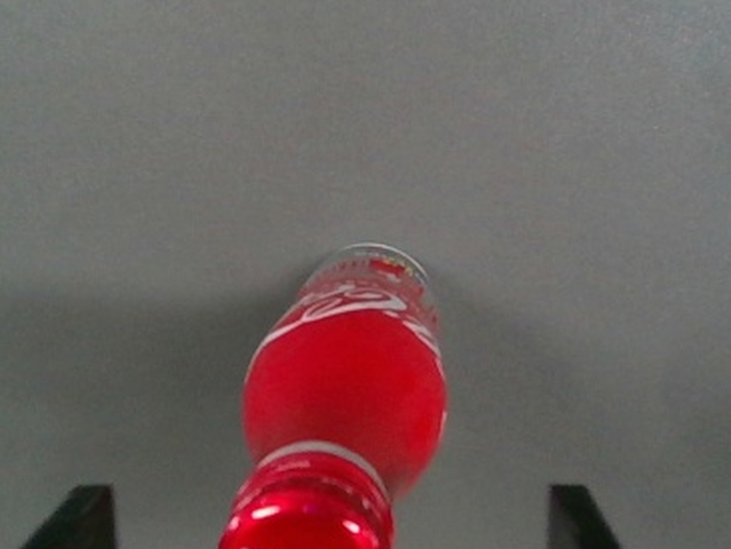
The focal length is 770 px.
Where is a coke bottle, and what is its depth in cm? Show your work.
Position in the image: (347, 387)
Edges: (246, 428), (426, 464)
Size in pixels = sqrt((426 - 246)**2 + (464 - 428)**2) = 184 px
Physical size ~ 4.4 cm
Distance from the camera = focal length * physical size / size in pixels = 770 * 4.4 / 184 = 18.4 cm
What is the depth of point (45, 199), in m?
0.30
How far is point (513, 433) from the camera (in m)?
0.31
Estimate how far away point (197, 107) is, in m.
0.30
